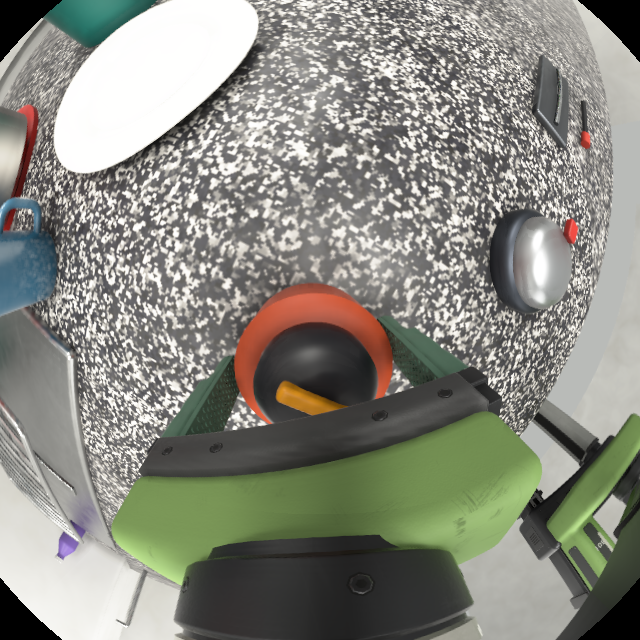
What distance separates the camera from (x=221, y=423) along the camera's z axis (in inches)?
5.00

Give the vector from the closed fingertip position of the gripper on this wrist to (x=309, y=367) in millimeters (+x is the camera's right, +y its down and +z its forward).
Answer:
(4, 0, -65)

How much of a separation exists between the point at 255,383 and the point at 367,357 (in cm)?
6.3

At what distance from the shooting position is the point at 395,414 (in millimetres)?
63

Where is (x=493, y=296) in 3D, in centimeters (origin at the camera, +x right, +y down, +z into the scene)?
(17.4, -2.4, 20.6)

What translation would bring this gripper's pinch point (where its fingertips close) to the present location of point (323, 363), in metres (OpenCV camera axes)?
(0.011, -0.002, -0.065)

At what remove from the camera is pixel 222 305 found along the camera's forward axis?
192mm

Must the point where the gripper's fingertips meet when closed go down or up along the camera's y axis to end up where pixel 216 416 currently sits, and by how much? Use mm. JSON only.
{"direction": "down", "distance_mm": 31}

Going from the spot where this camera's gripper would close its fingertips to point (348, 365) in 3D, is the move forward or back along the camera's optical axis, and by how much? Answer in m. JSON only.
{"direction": "back", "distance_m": 0.062}

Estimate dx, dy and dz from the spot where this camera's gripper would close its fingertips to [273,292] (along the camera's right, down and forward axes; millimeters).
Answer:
(-27, -45, 8)

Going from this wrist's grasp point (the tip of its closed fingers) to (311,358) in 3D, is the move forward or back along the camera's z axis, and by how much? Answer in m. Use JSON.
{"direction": "back", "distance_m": 0.065}

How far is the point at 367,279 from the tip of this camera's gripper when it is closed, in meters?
0.074

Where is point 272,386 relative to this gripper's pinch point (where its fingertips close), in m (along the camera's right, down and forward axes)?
(-0.015, 0.010, -0.062)

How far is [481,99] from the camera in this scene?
0.148 metres

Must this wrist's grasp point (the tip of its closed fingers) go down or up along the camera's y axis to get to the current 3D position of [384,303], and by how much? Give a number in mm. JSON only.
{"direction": "up", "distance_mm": 37}

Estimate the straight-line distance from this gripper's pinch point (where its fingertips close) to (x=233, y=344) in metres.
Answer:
0.066

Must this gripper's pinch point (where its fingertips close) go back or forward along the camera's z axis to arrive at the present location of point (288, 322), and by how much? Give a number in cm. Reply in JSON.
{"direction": "back", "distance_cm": 4.3}

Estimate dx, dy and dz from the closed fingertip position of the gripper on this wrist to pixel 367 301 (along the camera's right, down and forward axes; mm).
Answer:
(48, -39, 15)

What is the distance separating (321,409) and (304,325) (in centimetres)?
4.7

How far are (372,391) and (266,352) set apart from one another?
0.062 metres
